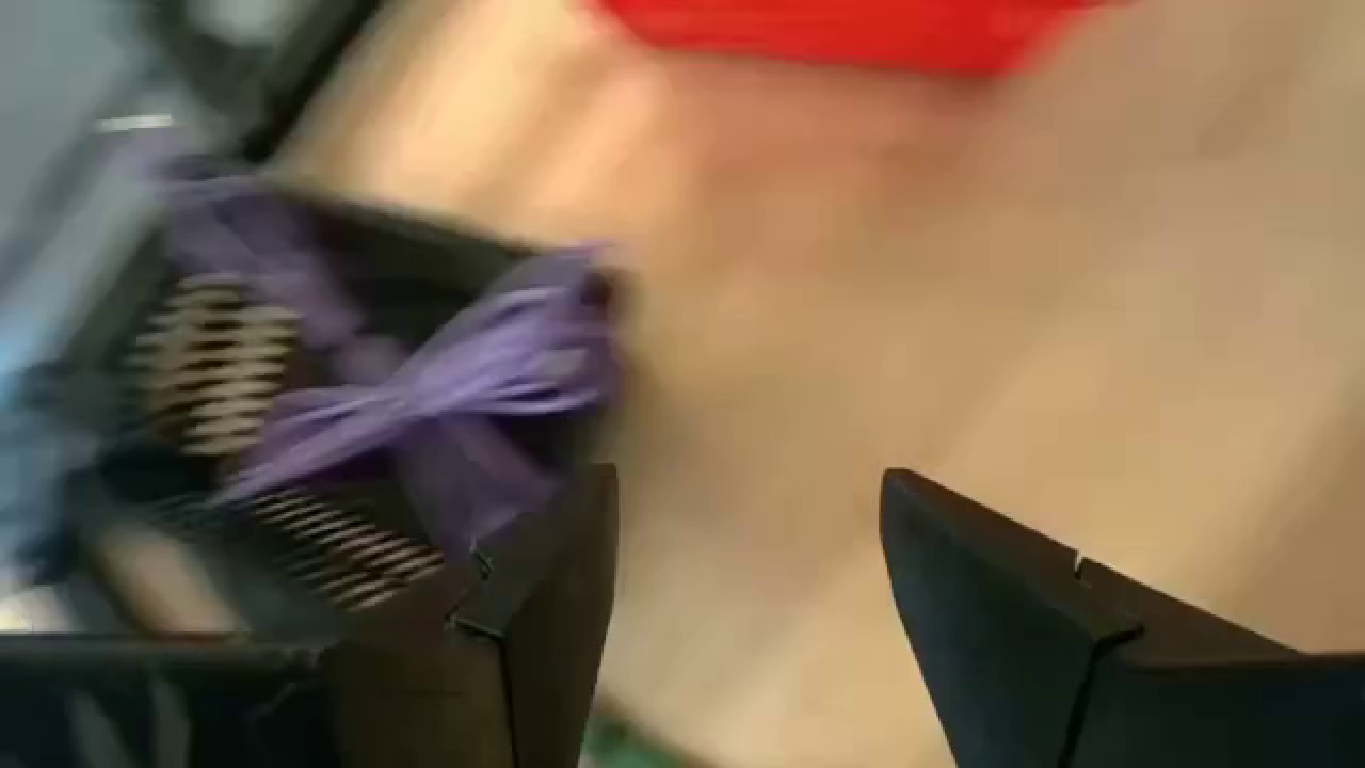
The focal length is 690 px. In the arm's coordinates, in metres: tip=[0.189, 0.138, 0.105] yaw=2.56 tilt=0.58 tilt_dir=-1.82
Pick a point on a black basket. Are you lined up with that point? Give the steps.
Black basket: at (254, 427)
Where the gripper would land: (795, 520)
Error right in the picture ≈ -0.187 m
Error up in the picture ≈ 0.031 m
Picture right, in the arm's axes = (cos(yaw), sin(yaw)) = (cos(2.56), sin(2.56)) = (-0.836, 0.549)
Picture up, in the arm's axes = (-sin(yaw), cos(yaw)) = (-0.549, -0.836)
Move = error right * picture right + error up * picture up = -0.187 * (-0.836, 0.549) + 0.031 * (-0.549, -0.836) = (0.139, -0.129) m
New position = tip + move = (0.189, 0.138) + (0.139, -0.129) = (0.328, 0.009) m
Length of the move = sqrt(0.139^2 + (-0.129)^2) = 0.190 m
Lined up (within 0.02 m)? 0.190 >= 0.02, so no
